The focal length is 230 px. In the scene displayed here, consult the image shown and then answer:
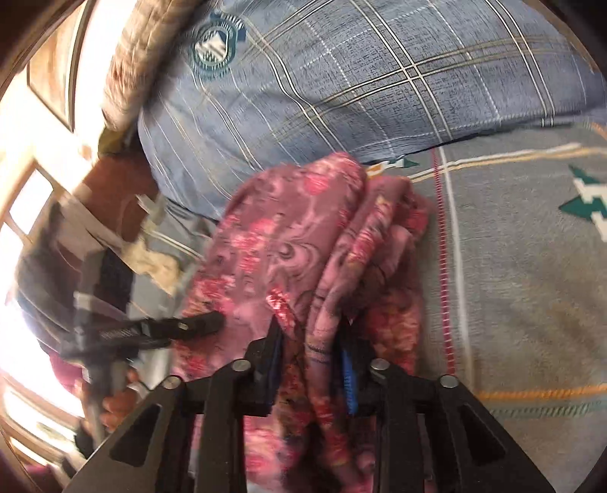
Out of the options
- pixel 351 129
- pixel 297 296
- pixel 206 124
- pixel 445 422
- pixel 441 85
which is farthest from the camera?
pixel 206 124

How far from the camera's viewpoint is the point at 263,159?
0.410 meters

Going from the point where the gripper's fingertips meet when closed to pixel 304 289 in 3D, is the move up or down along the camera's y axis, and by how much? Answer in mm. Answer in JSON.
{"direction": "up", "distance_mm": 22}

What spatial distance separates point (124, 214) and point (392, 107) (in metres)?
0.793

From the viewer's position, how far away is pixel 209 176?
19.91 inches

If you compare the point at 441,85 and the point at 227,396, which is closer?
the point at 227,396

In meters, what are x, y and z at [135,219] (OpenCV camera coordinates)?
(-0.561, -0.132, 0.605)

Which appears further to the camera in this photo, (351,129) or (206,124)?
(206,124)

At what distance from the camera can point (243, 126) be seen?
1.239 ft

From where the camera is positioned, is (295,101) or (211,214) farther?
(211,214)

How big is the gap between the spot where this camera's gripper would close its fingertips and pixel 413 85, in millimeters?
298

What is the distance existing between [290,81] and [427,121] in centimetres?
21.2

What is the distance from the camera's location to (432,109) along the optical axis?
0.216 m

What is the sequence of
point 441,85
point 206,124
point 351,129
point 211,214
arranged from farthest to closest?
point 211,214 > point 206,124 > point 351,129 > point 441,85

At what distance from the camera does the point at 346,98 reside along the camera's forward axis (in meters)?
0.265

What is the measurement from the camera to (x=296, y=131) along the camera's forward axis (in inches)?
13.39

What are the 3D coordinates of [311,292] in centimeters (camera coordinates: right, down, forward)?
(0.2, 1.6, 11.4)

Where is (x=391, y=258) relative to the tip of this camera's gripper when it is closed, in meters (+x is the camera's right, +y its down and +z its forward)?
(0.048, -0.037, 0.000)

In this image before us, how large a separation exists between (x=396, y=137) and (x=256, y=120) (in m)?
0.244

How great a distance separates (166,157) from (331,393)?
2.280 feet

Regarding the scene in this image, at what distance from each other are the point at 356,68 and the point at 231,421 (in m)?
0.362

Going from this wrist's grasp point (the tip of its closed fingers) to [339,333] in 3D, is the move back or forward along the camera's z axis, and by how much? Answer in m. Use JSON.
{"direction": "back", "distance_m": 0.026}

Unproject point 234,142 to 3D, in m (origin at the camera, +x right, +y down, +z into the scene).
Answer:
(-0.147, -0.238, 0.414)

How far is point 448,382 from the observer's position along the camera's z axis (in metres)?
0.067

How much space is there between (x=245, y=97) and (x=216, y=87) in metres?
0.084

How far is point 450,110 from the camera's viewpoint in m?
0.203

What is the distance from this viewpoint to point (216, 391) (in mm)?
65
